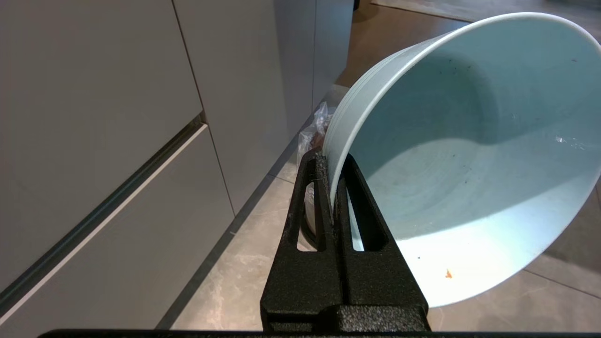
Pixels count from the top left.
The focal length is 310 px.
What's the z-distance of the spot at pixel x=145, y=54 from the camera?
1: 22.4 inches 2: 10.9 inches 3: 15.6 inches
3
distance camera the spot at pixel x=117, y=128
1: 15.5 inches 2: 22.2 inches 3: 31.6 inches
1
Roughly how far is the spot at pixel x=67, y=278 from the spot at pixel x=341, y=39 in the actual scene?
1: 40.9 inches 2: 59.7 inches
1
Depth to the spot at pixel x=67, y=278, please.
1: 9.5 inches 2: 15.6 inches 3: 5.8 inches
2
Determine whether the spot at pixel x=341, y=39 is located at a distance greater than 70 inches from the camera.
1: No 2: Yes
1
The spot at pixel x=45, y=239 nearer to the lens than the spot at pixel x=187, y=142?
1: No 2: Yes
2
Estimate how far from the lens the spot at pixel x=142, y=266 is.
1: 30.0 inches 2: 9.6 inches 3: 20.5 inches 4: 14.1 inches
3
